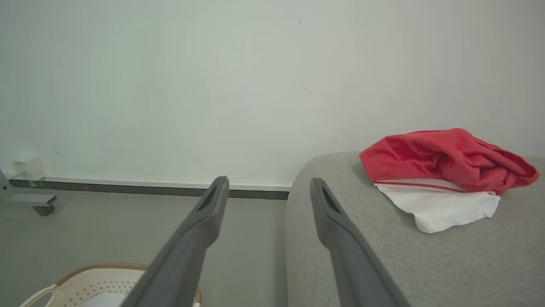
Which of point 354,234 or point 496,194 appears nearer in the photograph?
point 354,234

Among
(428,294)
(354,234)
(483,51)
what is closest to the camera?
(354,234)

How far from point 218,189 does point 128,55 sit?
71.0cm

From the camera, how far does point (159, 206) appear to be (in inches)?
31.29

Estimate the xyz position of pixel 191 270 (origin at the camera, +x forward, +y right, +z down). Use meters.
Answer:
(0.067, -0.026, 0.033)

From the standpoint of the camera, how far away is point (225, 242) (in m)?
0.66

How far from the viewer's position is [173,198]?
837mm

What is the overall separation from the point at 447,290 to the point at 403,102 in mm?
588

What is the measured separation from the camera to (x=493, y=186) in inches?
9.97

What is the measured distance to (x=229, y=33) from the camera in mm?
548

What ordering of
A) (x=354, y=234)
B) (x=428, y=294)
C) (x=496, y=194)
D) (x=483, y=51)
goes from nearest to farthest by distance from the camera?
(x=354, y=234)
(x=428, y=294)
(x=496, y=194)
(x=483, y=51)

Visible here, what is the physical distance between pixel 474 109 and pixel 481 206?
57.7 centimetres

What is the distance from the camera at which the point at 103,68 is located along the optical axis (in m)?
0.60

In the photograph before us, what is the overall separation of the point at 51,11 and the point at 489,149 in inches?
40.73

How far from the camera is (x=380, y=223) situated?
26.9 cm

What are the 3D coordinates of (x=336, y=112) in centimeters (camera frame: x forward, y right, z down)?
(64.7, 20.3, -18.0)

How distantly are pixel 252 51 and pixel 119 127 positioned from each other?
0.52 m

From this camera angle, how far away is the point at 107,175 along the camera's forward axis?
0.81m

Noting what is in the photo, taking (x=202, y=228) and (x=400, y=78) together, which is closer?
(x=202, y=228)

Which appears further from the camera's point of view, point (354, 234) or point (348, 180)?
point (348, 180)

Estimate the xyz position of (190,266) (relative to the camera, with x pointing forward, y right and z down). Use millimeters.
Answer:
(67, -26, 31)

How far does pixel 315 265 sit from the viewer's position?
0.27m

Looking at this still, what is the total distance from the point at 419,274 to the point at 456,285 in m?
0.03
